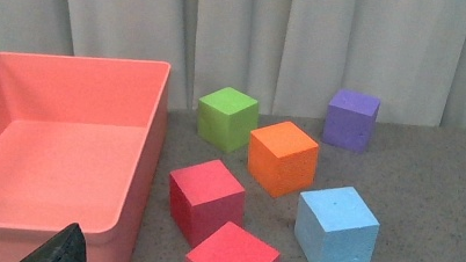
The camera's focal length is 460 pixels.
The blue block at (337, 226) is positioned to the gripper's right.
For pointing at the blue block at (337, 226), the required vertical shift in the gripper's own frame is down.
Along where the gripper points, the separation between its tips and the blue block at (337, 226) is 0.266 m.
